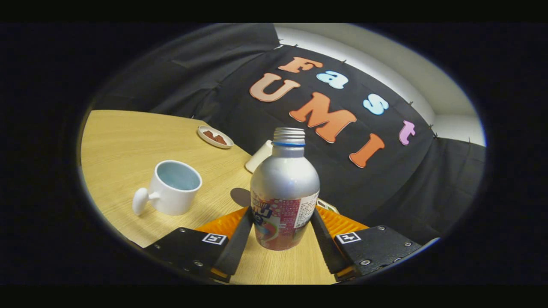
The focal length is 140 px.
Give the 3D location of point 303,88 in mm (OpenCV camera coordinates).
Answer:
(177, -544, 845)

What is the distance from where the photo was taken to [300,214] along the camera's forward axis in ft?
0.376

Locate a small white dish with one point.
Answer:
(215, 137)

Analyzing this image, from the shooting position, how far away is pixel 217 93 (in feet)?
2.978

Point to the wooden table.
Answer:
[128, 141]

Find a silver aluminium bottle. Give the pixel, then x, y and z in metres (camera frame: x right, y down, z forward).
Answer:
[284,184], at (0.005, 0.025, 0.106)

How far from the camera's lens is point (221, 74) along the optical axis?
808 millimetres

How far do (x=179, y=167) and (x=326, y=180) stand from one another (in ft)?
2.655

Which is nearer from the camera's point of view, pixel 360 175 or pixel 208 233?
pixel 208 233

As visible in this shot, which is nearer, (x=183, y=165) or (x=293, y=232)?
(x=293, y=232)

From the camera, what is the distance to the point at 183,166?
19.3cm

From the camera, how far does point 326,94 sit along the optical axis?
0.820 metres

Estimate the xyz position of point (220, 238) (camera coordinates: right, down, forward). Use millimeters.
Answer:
(-39, 63, 71)

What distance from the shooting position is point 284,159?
11.6 centimetres

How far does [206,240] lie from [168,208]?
0.481 feet

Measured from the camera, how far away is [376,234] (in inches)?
2.42

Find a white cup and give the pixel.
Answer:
(175, 188)

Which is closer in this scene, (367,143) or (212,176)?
(212,176)

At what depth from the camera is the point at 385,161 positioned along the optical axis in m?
0.750

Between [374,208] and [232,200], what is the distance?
962 mm

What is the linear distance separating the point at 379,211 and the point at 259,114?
1.207 m
